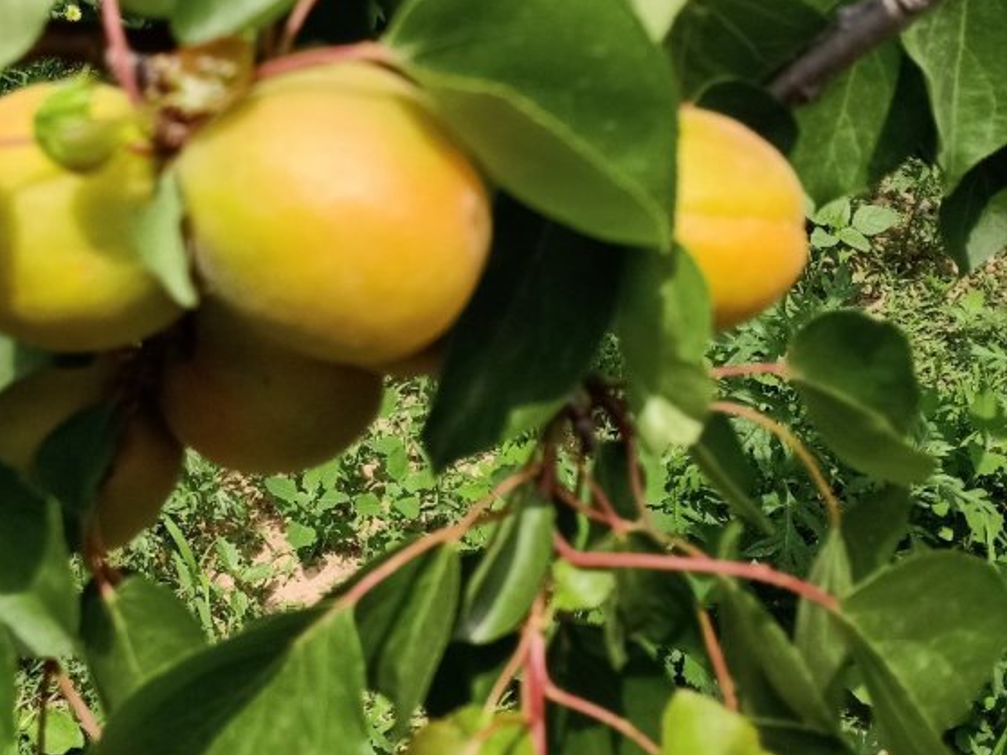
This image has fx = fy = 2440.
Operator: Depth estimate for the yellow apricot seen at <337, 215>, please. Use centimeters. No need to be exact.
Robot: It's roughly 33 centimeters from the lens.
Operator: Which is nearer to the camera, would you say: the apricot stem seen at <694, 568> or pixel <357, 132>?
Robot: I'd say pixel <357, 132>.
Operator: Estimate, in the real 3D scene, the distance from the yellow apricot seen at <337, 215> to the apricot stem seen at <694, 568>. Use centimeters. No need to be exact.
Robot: It comes to 11 centimeters.
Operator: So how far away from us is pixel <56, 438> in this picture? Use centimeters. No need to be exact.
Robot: The depth is 41 centimeters.
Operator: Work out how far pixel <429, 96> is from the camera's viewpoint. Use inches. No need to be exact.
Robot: Looks like 14 inches.
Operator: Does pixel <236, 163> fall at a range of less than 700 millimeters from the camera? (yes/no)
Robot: Yes
